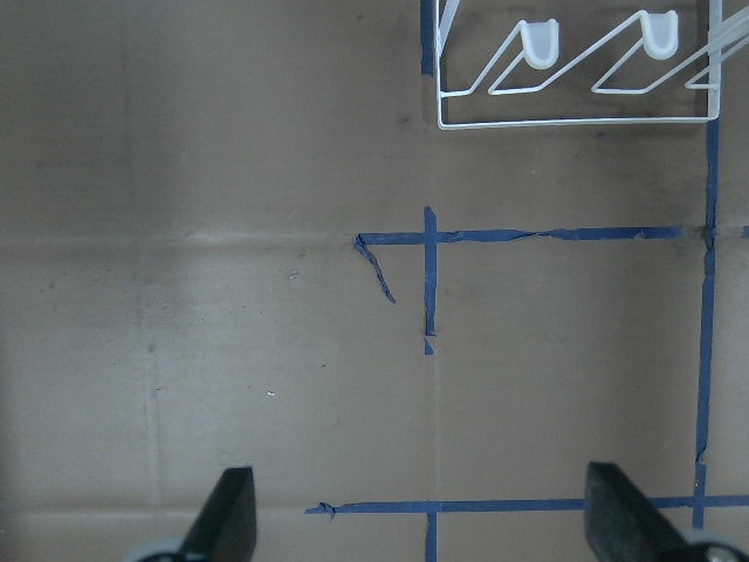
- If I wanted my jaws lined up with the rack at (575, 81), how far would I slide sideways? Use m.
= right 0.15
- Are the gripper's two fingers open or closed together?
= The gripper's fingers are open, with a wide gap between them.
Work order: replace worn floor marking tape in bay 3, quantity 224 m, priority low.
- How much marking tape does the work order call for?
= 224 m
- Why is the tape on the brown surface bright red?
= The tape isn't red; it is blue.
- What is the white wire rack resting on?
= A brown, cardboard-like surface
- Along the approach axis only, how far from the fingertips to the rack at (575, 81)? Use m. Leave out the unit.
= 0.31
